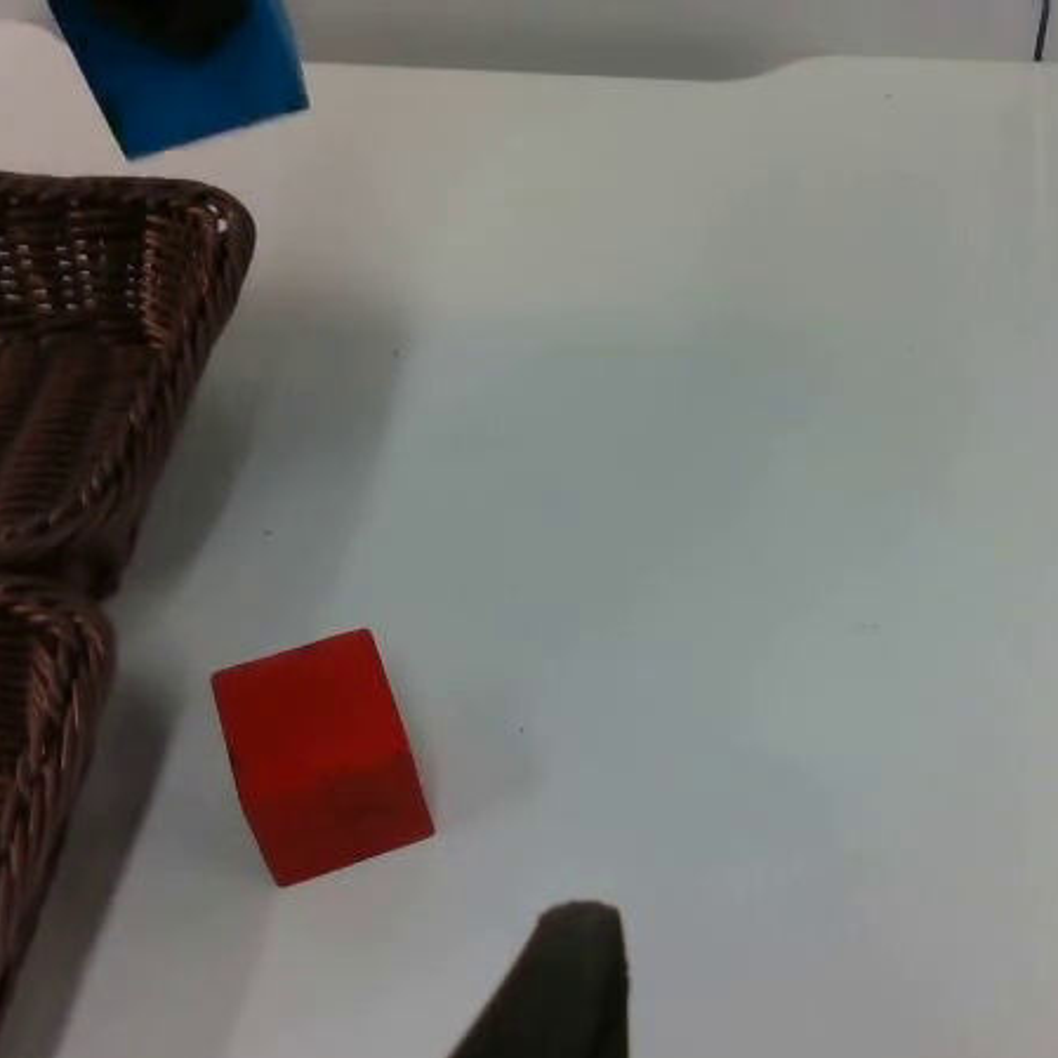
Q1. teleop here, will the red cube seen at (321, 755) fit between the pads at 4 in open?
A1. Yes.

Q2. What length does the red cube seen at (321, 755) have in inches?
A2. 2.6 in.

